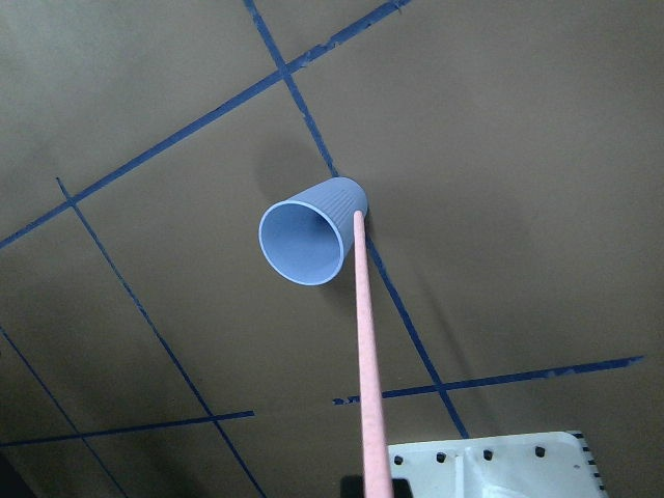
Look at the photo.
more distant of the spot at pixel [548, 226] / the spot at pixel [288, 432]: The spot at pixel [288, 432]
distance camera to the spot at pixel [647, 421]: 48.6 centimeters
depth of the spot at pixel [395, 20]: 41.6 centimeters
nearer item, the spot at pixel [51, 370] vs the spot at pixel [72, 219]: The spot at pixel [72, 219]
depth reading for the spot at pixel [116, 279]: 72.1 centimeters
